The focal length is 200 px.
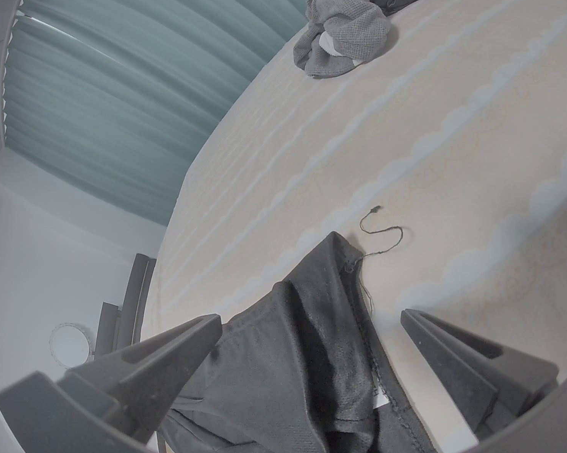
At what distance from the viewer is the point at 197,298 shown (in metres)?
0.31

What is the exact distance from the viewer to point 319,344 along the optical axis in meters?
0.10

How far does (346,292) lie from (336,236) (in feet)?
0.12

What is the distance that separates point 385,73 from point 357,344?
24.0cm

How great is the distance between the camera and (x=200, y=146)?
1.59 meters

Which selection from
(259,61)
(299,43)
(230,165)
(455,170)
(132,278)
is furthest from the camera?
(132,278)

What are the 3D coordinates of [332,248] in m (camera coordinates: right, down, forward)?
(0.029, 0.013, 0.117)

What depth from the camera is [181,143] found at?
1.54m

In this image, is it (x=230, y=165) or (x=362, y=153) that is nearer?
(x=362, y=153)

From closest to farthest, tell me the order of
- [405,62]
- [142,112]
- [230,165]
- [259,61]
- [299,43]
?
[405,62]
[299,43]
[230,165]
[259,61]
[142,112]

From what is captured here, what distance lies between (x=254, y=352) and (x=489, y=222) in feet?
0.59

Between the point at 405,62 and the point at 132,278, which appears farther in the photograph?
the point at 132,278

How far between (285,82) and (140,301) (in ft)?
7.92

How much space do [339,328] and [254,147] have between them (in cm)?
33.7

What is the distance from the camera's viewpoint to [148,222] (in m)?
2.26

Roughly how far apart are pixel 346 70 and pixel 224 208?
0.29 meters

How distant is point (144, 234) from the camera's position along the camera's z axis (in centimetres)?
216.6

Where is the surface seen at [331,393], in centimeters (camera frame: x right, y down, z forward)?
(2.4, 9.3, 8.8)

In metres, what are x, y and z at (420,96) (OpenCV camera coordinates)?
(0.107, -0.104, 0.115)

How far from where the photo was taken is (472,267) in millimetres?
67

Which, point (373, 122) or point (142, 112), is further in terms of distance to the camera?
point (142, 112)

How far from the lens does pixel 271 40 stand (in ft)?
3.23

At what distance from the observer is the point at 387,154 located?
4.98 inches
